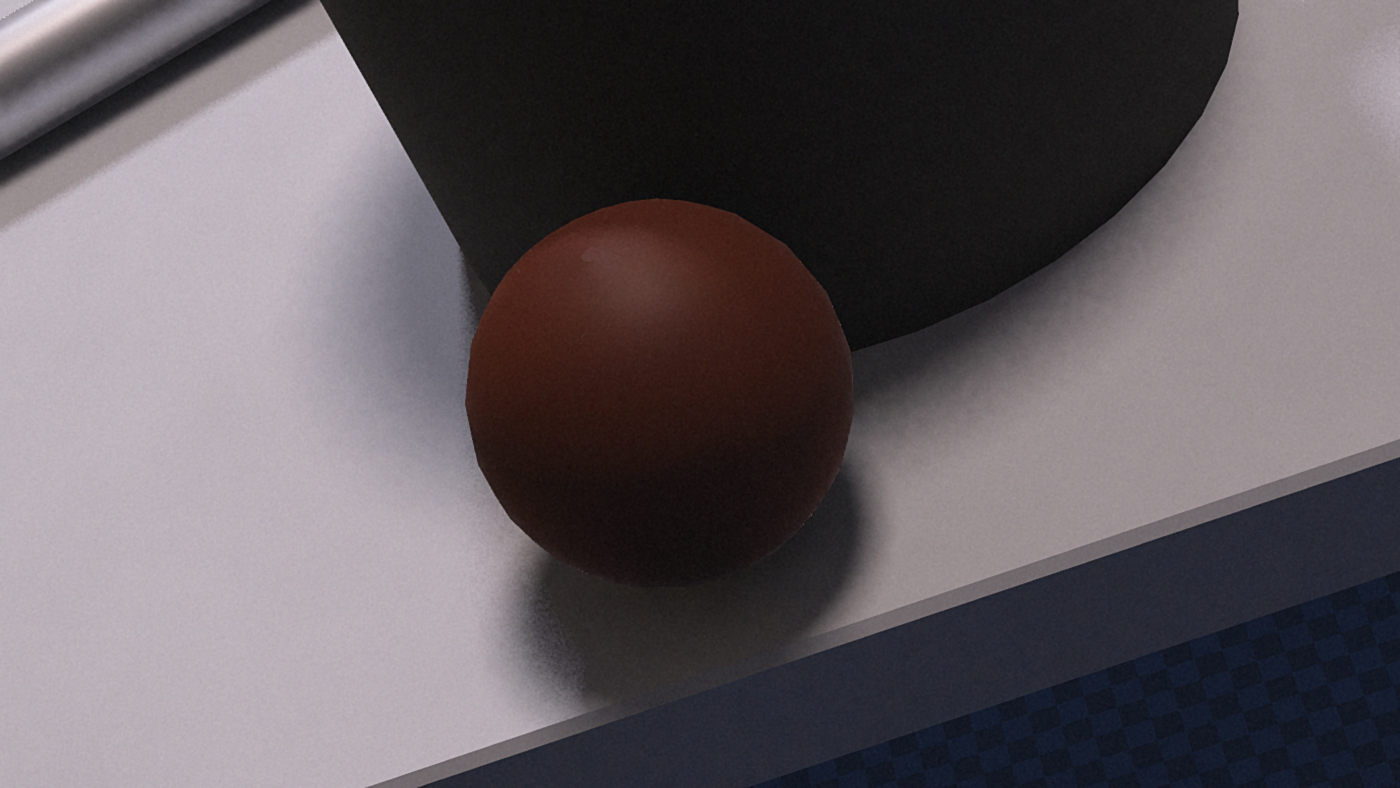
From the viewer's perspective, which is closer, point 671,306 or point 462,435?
point 671,306

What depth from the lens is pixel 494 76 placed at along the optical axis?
2.033 feet

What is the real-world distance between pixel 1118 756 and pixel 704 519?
3.666ft

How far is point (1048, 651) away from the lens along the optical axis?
24.04 inches

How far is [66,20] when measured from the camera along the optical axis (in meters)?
0.782

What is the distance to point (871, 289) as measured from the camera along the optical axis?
0.643m

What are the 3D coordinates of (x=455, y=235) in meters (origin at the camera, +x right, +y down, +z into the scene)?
(-0.048, -0.031, 0.696)

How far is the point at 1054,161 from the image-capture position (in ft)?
2.098

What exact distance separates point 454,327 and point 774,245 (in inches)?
4.57

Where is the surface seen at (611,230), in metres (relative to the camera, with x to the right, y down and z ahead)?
(-0.015, -0.027, 0.593)

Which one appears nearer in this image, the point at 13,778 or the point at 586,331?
the point at 586,331

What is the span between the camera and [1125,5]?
63.7 cm

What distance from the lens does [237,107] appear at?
77.9cm

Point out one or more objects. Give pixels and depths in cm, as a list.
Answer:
- ball (659, 394): 57.7 cm

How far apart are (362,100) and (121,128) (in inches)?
2.41

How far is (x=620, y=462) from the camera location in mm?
580

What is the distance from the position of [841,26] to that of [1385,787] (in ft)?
3.519

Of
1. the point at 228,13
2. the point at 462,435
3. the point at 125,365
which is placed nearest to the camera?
the point at 462,435
